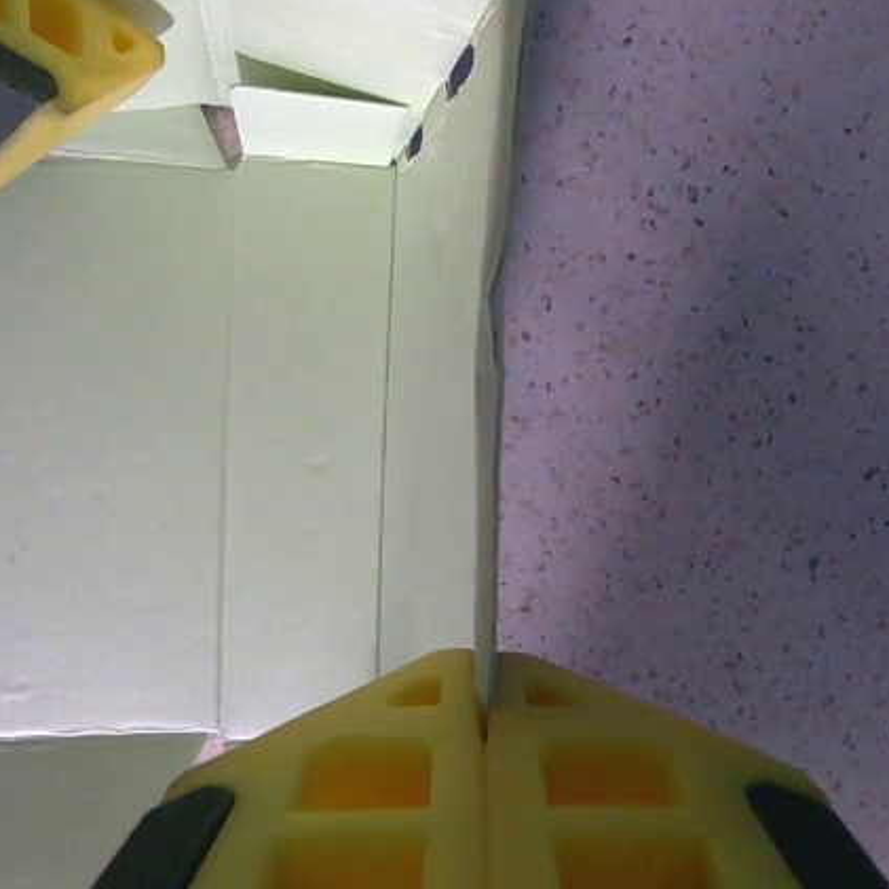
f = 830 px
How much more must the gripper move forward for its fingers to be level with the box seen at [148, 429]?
10.0 cm in the pointing direction.

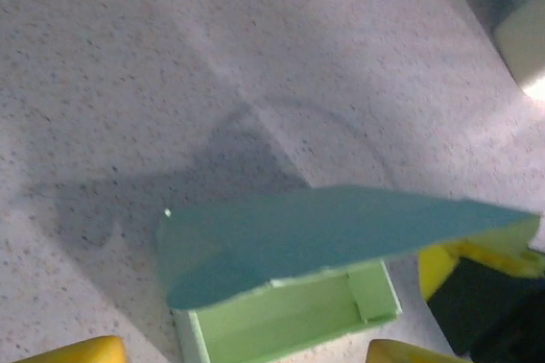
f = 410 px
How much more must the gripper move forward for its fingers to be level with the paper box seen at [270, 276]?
4.5 cm in the pointing direction.

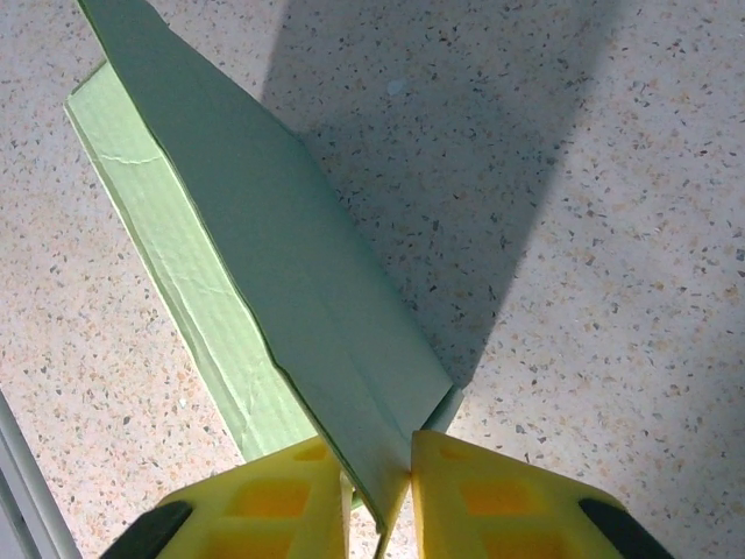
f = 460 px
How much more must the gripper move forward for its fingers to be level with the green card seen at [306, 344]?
0.8 cm in the pointing direction.

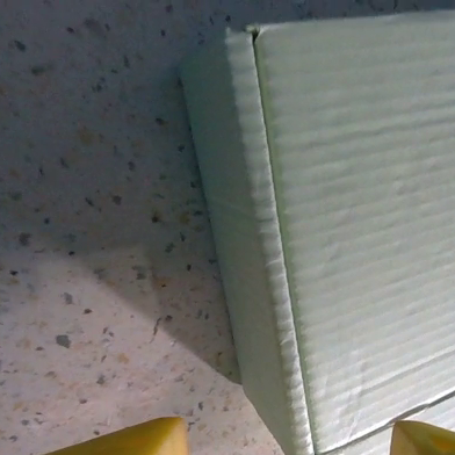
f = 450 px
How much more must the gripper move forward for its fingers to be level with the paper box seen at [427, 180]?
3.9 cm in the pointing direction.

